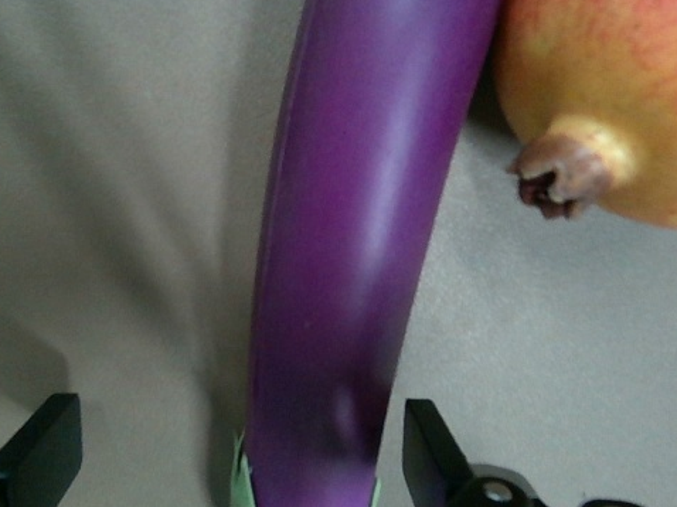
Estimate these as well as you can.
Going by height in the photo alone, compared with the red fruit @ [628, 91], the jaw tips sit lower.
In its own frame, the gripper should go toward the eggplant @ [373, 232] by 2.9 cm right and 6.5 cm up.
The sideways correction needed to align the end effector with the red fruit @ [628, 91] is 6.9 cm right.
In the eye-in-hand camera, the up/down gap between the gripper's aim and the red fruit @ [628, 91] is 9.0 cm up.
